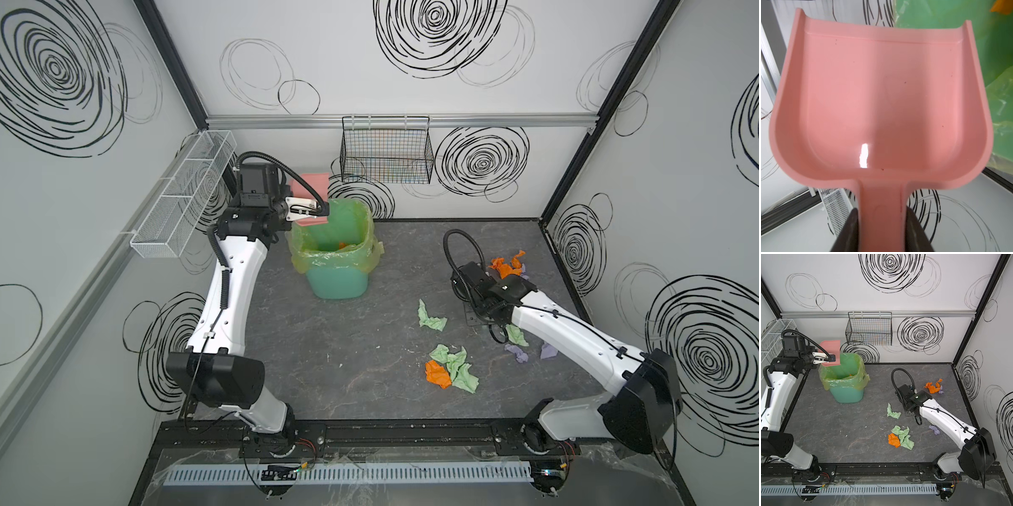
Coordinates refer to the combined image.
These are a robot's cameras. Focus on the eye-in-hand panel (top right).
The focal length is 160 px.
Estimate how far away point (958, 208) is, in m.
0.422
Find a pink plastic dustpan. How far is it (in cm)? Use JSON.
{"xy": [879, 97], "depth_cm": 13.2}
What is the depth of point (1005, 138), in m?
0.125
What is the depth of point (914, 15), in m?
0.184
